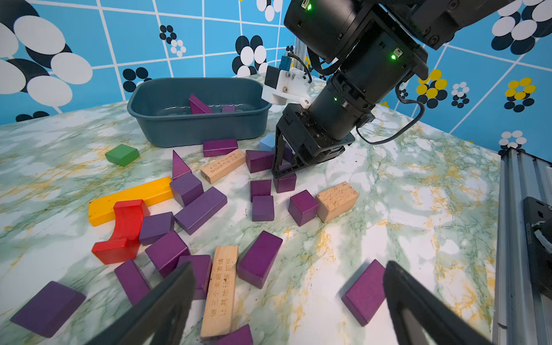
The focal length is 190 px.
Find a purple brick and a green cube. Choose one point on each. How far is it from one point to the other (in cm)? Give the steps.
Purple brick: pixel (363, 298), depth ≈ 19.8 cm
Green cube: pixel (123, 153), depth ≈ 30.6 cm
Gap in the image plane ≈ 36.6 cm
Depth gap = 30.6 − 19.8 = 10.8 cm
Distance = √(gap in the image plane² + depth gap²) = √(36.6² + 10.8²) = 38.2 cm
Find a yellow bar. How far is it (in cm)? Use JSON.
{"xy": [154, 192], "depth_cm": 26.2}
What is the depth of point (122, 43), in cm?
42.0
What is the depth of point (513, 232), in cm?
30.4
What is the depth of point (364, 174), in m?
0.365
